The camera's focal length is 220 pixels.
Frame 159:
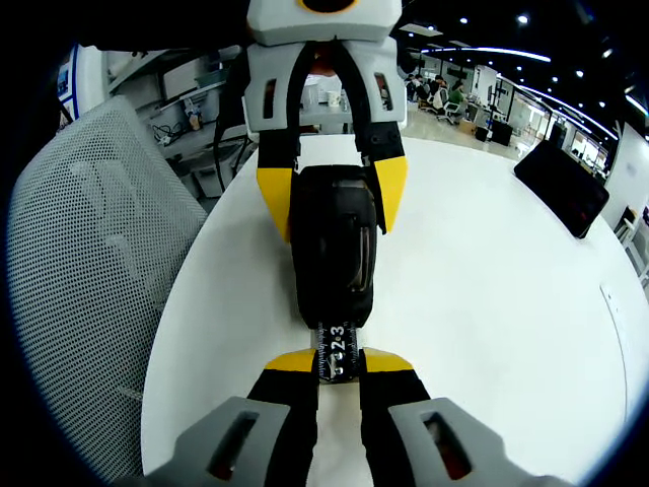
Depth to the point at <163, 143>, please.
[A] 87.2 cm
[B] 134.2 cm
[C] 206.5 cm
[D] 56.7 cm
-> [A] 87.2 cm
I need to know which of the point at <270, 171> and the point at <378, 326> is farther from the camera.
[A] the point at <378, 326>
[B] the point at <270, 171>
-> [A] the point at <378, 326>
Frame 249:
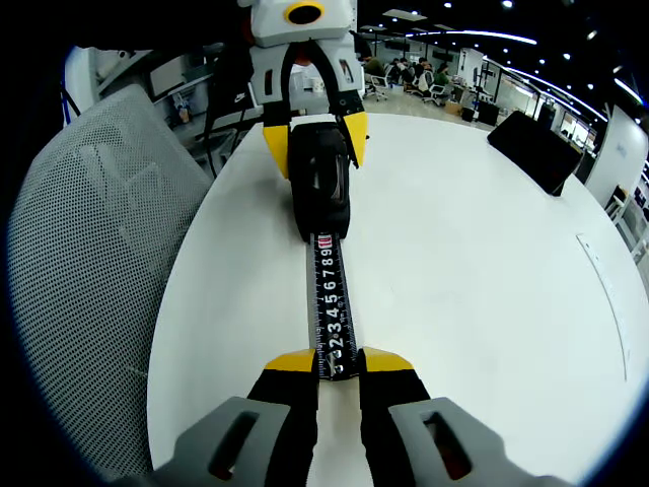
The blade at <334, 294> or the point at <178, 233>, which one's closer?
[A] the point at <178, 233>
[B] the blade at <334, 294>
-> [B] the blade at <334, 294>
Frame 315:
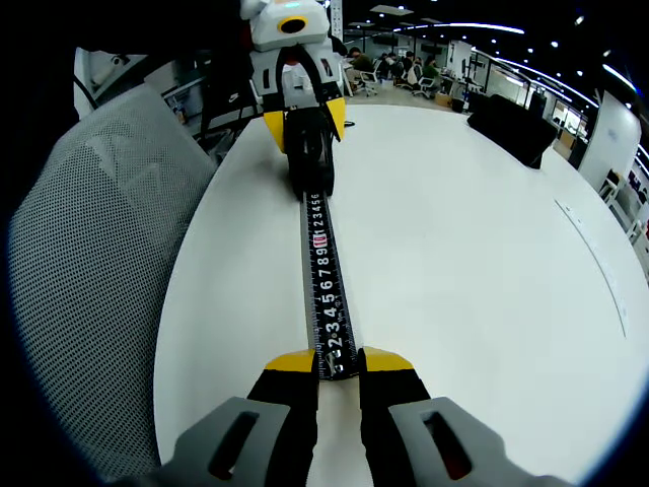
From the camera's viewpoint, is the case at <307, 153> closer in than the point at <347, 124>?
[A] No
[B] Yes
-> [B] Yes
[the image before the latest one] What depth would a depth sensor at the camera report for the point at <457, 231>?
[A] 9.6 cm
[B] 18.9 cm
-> [B] 18.9 cm
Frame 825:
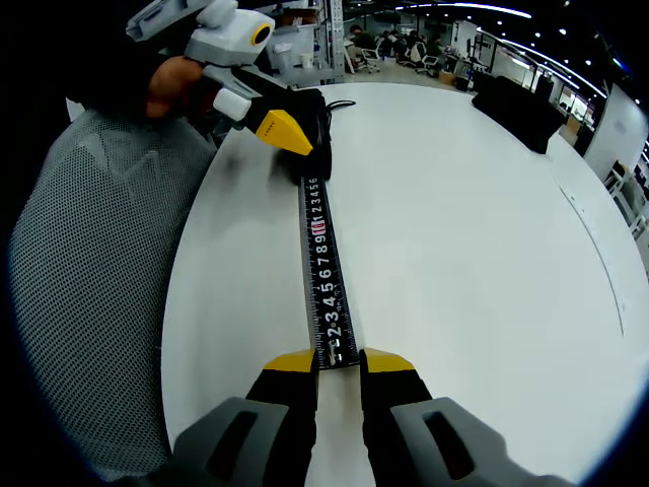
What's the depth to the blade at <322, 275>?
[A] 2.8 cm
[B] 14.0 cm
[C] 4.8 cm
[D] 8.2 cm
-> [B] 14.0 cm
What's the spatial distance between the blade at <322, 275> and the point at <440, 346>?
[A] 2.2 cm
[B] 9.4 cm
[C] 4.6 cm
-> [B] 9.4 cm
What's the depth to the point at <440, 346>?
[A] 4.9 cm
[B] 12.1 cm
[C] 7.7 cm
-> [B] 12.1 cm
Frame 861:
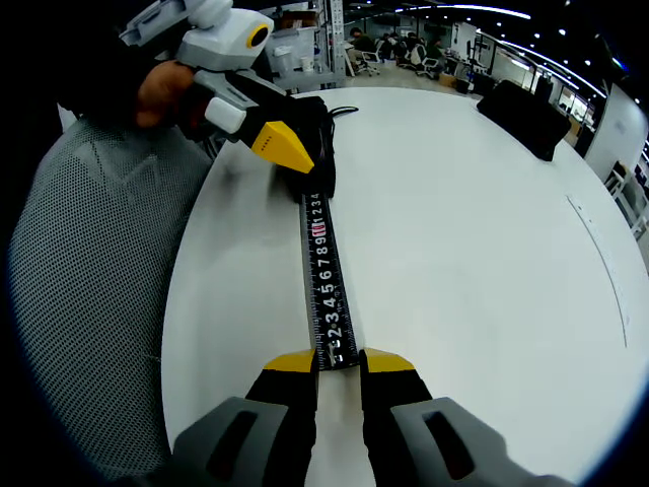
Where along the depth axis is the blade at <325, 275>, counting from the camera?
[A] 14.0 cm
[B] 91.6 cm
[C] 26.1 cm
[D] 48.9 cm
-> [A] 14.0 cm
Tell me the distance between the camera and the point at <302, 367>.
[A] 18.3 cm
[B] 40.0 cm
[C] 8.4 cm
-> [C] 8.4 cm
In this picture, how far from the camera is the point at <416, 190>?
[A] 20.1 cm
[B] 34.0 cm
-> [A] 20.1 cm
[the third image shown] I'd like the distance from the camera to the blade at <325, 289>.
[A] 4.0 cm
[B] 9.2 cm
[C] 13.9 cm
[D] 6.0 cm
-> [C] 13.9 cm
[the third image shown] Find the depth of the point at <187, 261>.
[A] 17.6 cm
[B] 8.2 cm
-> [A] 17.6 cm
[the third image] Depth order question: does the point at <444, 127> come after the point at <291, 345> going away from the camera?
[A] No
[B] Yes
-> [B] Yes
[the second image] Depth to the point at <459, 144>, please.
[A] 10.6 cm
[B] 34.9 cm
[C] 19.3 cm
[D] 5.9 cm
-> [B] 34.9 cm
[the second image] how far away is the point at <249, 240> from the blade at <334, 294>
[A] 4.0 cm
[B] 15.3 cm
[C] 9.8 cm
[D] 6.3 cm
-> [C] 9.8 cm
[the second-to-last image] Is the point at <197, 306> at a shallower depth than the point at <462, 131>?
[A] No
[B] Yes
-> [B] Yes
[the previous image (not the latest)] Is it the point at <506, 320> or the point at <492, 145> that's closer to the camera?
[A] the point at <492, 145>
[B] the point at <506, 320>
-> [B] the point at <506, 320>
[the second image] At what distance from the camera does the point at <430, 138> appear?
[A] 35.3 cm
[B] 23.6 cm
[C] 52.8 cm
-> [A] 35.3 cm
